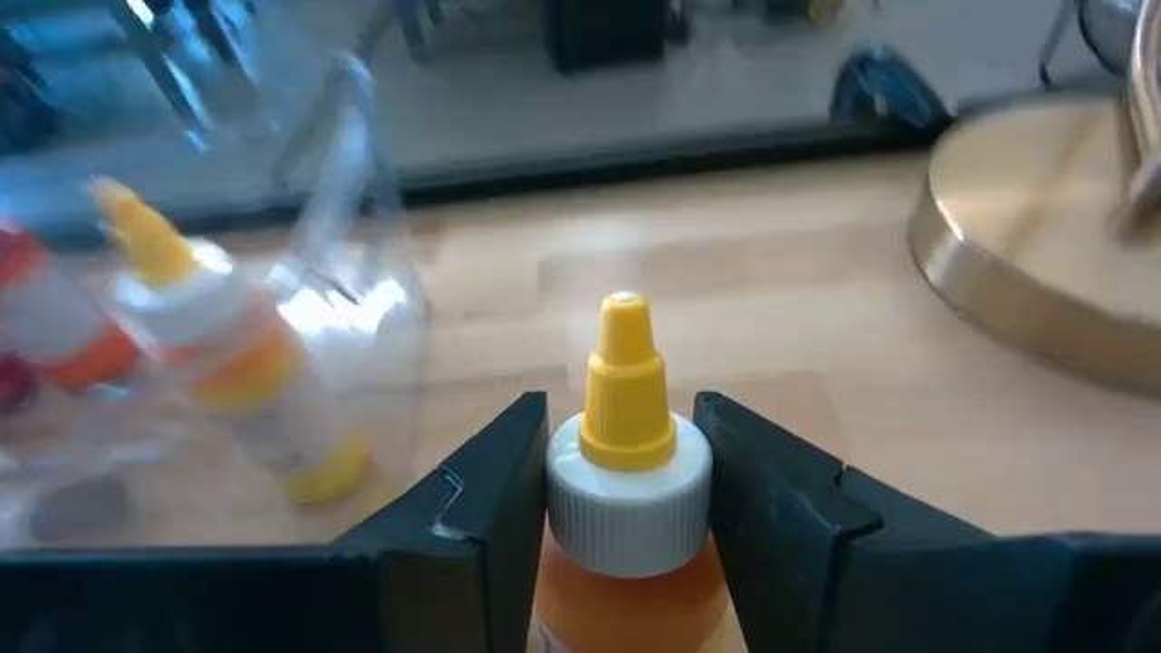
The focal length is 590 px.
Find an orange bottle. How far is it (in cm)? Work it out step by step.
Location: (630, 586)
Edge pixels: (548, 472), (710, 472)
Span in the image = 710 - 548 = 162 px
Physical span ≈ 2.5 cm
Depth = focal length · physical span / span in the image = 590 · 2.5 / 162 = 9.1 cm
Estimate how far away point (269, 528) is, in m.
0.210
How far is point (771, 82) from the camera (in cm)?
177.5
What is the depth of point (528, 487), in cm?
8.1
